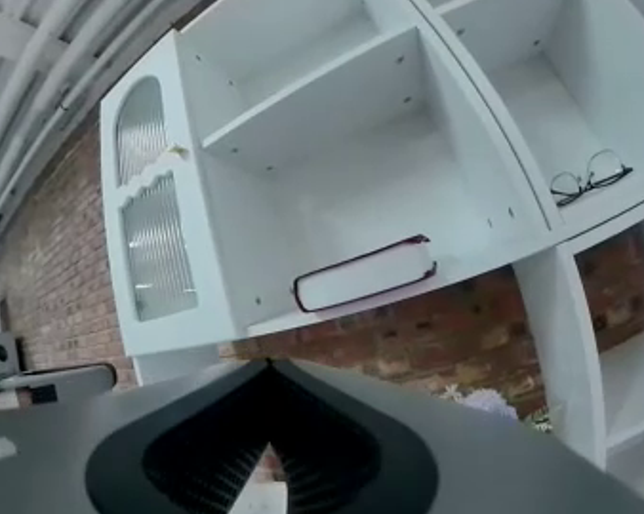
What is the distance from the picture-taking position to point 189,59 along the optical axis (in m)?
0.477

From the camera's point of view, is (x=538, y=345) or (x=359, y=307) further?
(x=538, y=345)

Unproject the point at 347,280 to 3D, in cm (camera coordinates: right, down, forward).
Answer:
(2.9, 2.7, 33.0)

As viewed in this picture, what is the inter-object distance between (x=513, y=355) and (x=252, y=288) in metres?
0.539

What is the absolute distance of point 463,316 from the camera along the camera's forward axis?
57.9 centimetres

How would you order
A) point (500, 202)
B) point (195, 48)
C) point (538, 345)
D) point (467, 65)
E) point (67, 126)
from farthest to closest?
point (67, 126), point (195, 48), point (538, 345), point (500, 202), point (467, 65)

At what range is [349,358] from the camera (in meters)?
0.661

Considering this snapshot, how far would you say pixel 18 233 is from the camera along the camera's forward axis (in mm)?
1602

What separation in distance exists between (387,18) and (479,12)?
0.184 metres

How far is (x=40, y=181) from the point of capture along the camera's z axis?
141.1 centimetres

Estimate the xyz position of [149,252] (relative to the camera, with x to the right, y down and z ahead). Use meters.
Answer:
(-0.313, -0.004, 0.469)

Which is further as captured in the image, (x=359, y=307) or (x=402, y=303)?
(x=402, y=303)

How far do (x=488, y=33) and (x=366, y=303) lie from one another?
0.447 meters

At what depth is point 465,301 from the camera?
1.896 ft

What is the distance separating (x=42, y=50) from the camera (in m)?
0.678

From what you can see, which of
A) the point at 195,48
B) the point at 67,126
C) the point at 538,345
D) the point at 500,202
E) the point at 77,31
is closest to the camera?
the point at 500,202

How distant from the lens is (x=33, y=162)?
133.9 centimetres

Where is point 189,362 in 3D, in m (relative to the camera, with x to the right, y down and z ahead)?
(-0.300, 0.252, 0.612)

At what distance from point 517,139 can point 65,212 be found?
6.172 feet

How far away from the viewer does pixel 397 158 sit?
55.1cm

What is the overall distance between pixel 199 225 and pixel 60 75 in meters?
1.343

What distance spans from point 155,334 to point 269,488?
0.533m

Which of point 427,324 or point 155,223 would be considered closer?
point 155,223
